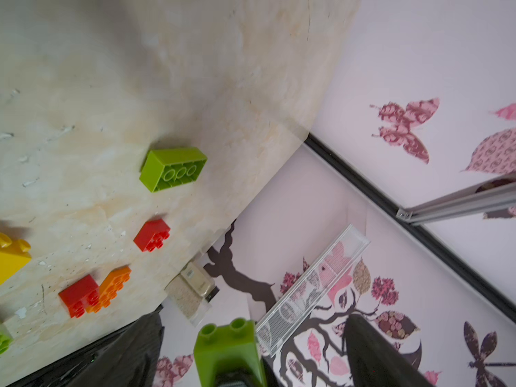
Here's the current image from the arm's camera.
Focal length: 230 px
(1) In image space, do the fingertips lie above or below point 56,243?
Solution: below
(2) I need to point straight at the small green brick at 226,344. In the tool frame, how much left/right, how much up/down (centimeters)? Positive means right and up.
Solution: -1.1, -2.4
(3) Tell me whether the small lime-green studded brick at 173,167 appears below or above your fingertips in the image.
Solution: above
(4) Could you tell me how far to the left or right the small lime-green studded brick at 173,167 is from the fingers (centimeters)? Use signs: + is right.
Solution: -7.1
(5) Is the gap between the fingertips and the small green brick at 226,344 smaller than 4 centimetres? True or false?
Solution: true
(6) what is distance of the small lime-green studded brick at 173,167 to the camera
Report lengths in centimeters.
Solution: 22.1
